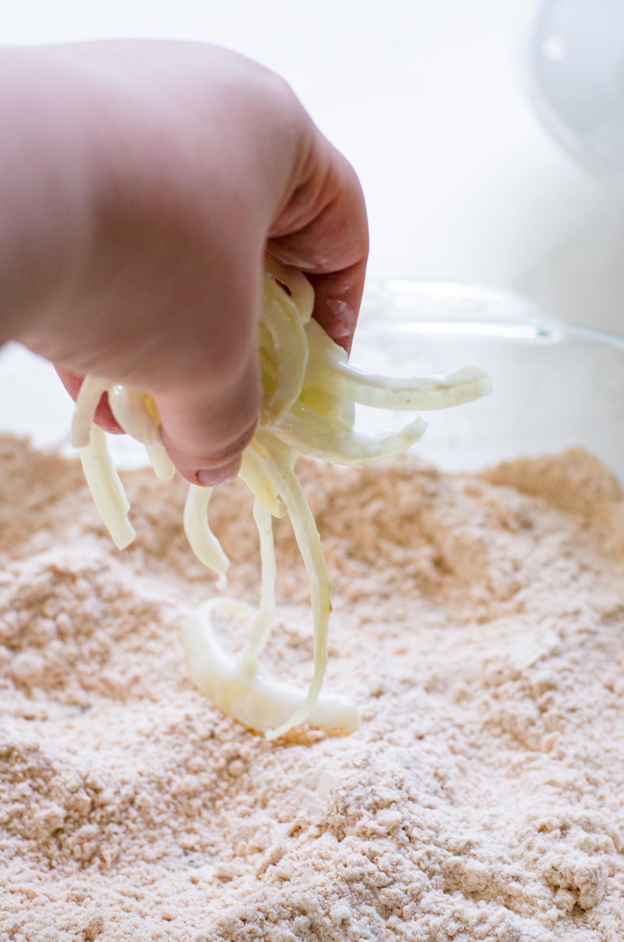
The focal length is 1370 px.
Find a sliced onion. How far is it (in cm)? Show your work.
Location: (310, 563)
Edge pixels: (273, 436), (307, 719)
Size in pixels = √((307 - 273)² + (719 - 436)²) = 285 px
Actual size ≈ 8.5 cm
Depth = focal length × actual size / size in pixels = 1370 × 8.5 / 285 = 40.9 cm
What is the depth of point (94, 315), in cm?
28.8
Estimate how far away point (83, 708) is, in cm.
48.6
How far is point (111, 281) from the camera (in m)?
0.286
